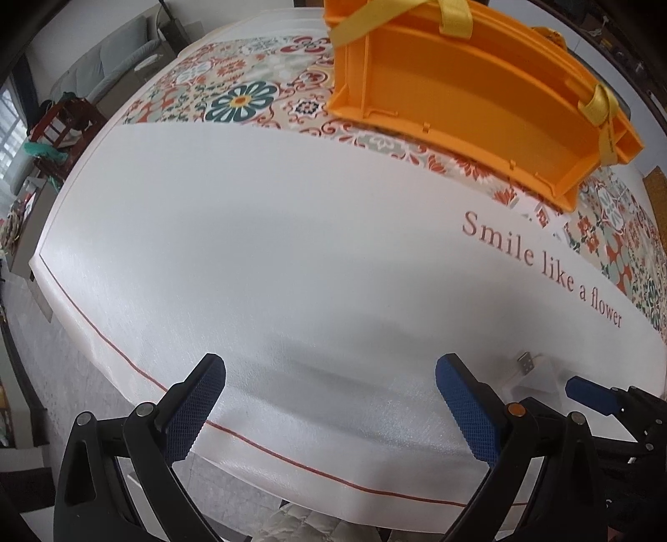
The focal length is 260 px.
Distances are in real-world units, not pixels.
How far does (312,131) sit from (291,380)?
22.1cm

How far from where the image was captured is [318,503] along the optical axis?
0.14 metres

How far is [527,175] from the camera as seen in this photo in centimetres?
18.4

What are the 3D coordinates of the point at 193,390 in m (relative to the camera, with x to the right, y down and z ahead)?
(-0.051, 0.040, 0.079)

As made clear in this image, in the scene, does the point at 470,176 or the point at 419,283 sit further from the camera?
the point at 470,176

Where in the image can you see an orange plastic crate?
[459,92]

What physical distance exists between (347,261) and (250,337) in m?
0.09

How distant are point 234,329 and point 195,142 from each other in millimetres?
215

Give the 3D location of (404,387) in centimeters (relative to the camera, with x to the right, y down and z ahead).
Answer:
(5.0, 7.0, 15.9)

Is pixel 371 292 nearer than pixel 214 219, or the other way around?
pixel 371 292

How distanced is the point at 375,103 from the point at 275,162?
110 mm

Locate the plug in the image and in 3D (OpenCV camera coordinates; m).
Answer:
[526,362], at (0.160, 0.064, 0.157)

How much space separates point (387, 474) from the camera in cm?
14.1

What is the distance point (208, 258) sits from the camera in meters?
0.19

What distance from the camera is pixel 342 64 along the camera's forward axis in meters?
0.17

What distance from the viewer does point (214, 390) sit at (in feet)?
0.32

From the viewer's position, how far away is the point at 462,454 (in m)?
0.14

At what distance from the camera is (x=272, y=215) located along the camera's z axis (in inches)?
7.67

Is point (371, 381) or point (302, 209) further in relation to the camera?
point (302, 209)
